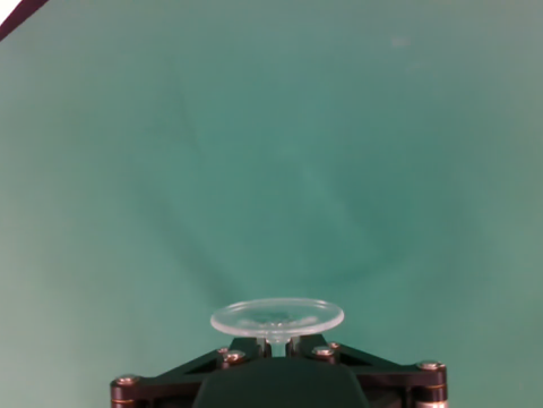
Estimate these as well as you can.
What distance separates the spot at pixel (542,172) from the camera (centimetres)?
34.4 centimetres
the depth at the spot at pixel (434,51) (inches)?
13.0 inches
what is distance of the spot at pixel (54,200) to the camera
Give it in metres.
0.357 metres
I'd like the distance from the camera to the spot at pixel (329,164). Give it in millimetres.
347 millimetres
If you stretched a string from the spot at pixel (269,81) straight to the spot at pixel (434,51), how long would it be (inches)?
4.3 inches
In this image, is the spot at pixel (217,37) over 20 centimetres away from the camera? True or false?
True
